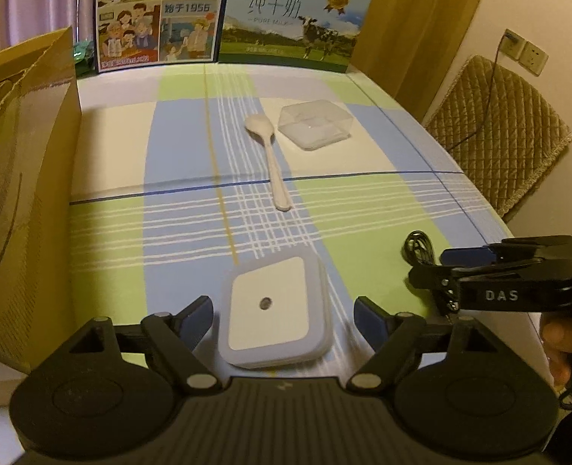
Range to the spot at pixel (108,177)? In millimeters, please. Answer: Close to 224 millimeters.
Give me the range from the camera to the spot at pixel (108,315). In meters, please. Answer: It's 0.154 meters away.
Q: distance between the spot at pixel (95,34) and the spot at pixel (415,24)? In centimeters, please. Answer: approx 78.9 centimeters
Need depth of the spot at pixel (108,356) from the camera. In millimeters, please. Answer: Its depth is about 60 millimeters.
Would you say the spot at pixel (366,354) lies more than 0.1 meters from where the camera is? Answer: yes
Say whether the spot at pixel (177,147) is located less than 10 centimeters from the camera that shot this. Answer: no
